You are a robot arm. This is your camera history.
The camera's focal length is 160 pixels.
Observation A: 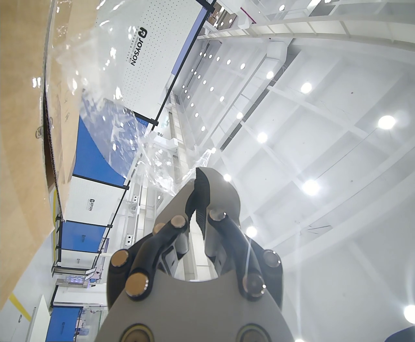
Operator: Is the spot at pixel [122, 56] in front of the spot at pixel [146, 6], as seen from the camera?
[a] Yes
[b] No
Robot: b
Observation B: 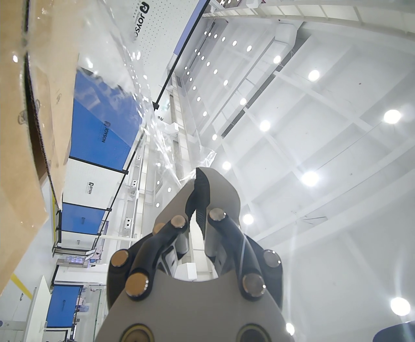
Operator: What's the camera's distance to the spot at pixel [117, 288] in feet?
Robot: 0.2 feet
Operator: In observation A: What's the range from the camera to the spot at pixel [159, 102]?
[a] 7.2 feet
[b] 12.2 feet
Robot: a
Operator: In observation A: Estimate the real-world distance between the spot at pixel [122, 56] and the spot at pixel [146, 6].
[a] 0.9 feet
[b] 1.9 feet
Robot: b
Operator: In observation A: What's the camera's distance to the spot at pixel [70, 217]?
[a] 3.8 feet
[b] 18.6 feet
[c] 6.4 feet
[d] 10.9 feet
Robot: d
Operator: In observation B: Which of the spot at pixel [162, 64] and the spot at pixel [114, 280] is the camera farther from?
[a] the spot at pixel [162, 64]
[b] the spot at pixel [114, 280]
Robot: a
